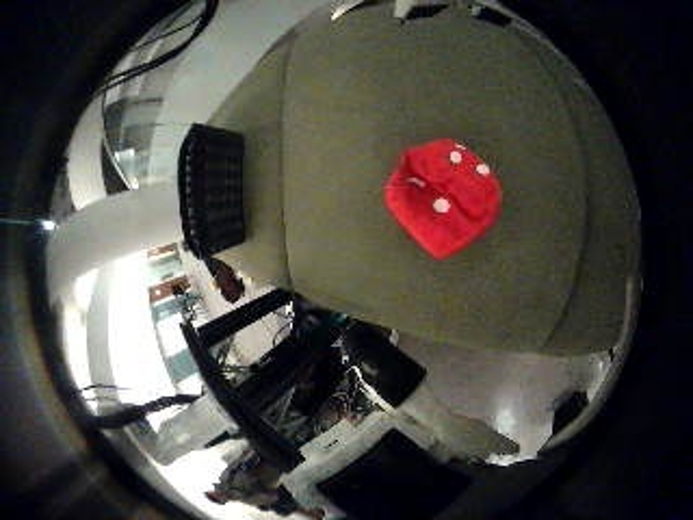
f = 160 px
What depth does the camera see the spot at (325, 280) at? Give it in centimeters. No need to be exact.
I'd say 33 centimeters.
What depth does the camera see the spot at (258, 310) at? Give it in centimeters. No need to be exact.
I'd say 45 centimeters.
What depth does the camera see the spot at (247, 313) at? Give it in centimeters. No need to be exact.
I'd say 42 centimeters.
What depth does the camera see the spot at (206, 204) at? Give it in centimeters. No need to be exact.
I'd say 30 centimeters.
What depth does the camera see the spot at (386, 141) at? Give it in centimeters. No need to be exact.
I'd say 19 centimeters.
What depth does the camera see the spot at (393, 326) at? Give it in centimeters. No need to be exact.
I'd say 28 centimeters.
